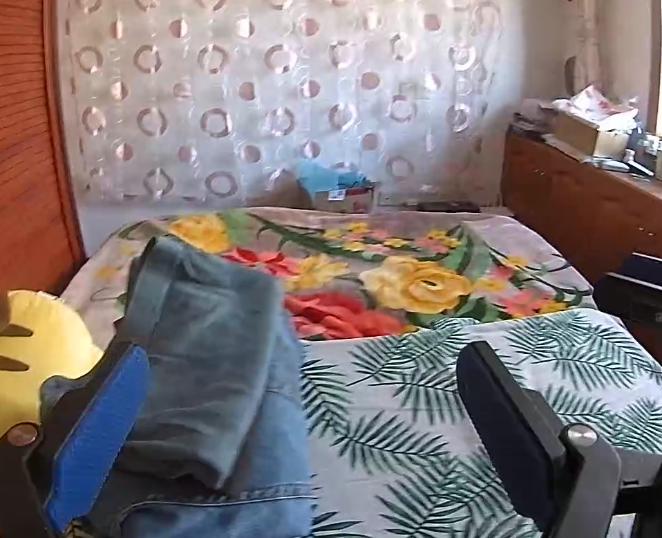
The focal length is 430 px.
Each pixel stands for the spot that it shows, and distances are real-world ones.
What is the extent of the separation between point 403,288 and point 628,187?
105.5 centimetres

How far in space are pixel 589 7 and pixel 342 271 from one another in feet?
6.033

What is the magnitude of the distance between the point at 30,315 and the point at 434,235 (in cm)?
119.6

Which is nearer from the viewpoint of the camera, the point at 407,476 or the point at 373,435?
the point at 407,476

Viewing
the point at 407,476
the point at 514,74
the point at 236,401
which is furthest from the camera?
the point at 514,74

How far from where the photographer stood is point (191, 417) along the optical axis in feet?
0.807

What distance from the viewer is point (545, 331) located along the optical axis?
503mm

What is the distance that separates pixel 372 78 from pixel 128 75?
46.41 inches

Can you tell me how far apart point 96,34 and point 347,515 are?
2.143 metres

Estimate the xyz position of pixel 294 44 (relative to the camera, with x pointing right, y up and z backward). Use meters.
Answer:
(-0.161, 1.039, -1.790)

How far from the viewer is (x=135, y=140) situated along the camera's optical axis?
1866 mm

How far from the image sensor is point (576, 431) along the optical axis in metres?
0.074

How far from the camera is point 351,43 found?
71.82 inches

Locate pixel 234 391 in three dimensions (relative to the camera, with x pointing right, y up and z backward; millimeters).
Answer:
(-63, -82, -271)

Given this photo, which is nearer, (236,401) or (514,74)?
(236,401)

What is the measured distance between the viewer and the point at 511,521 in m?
0.278

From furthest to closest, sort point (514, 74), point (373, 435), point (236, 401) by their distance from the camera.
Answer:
point (514, 74), point (373, 435), point (236, 401)

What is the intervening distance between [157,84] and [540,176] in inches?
74.95

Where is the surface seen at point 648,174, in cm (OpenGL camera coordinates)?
(136.6, 36.7, -142.3)

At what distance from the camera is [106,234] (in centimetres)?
203.0

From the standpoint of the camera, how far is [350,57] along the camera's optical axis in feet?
6.082

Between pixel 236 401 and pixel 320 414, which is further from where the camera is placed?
pixel 320 414

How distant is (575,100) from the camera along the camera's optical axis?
66.34 inches
